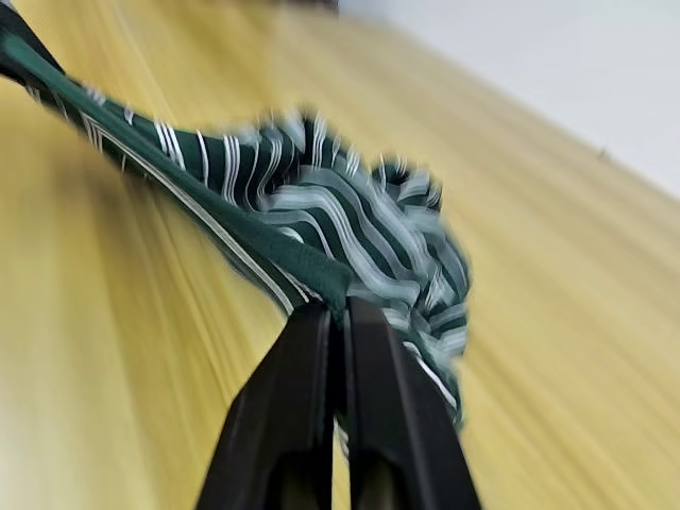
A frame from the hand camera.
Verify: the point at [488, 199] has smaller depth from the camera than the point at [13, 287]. nope
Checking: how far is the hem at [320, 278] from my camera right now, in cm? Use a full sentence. The range from the camera to the hem at [320, 278] is 9.5 cm.
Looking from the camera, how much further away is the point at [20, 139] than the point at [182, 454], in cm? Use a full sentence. Behind the point at [182, 454], at a greater camera distance, sits the point at [20, 139], by 11.2 cm.
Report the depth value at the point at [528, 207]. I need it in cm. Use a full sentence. The point at [528, 207] sits 41.8 cm from the camera.
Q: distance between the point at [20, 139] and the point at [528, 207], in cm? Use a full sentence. As the crow flies, the point at [20, 139] to the point at [528, 207] is 53.5 cm.
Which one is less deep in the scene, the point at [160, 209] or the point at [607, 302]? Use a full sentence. The nearer to the camera, of the point at [160, 209] and the point at [607, 302], is the point at [160, 209].
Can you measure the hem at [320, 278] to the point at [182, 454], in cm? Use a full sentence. As the crow flies, the hem at [320, 278] to the point at [182, 454] is 12.6 cm.
